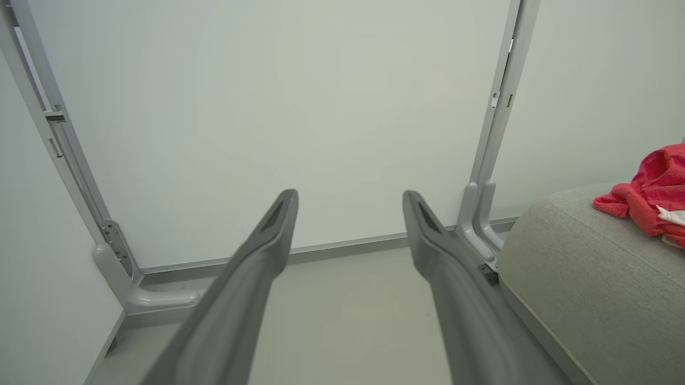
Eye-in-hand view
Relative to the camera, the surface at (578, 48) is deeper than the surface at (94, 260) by 18.0 centimeters.
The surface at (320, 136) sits 59.7 centimeters from the camera.
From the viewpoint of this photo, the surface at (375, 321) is 61.4 centimeters away.
